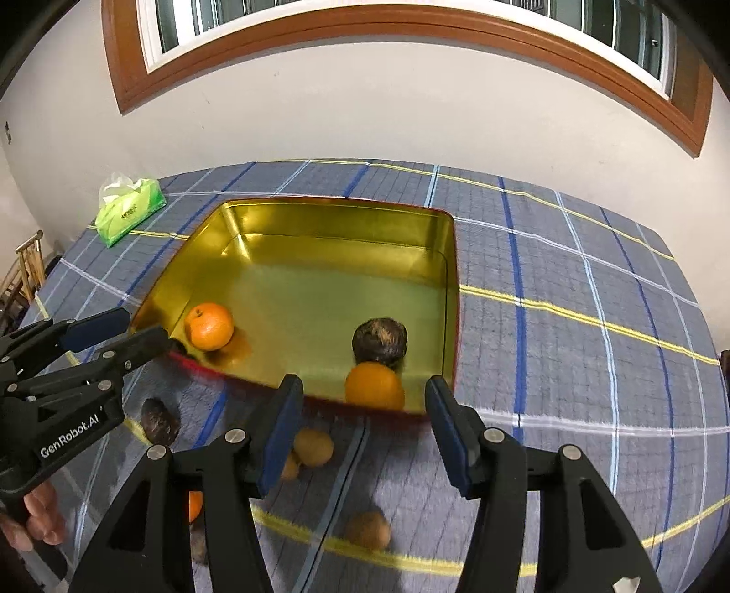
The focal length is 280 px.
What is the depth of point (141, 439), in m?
0.158
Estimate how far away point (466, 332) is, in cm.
21.3
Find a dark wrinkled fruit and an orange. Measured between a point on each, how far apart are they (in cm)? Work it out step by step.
Dark wrinkled fruit: at (378, 340), depth ≈ 18.1 cm
Orange: at (371, 383), depth ≈ 15.6 cm
Difference in the image plane ≈ 2.3 cm
Depth difference = 18.1 − 15.6 = 2.5 cm
Distance = √(difference in the image plane² + depth difference²) = √(2.3² + 2.5²) = 3.4 cm
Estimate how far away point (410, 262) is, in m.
0.259
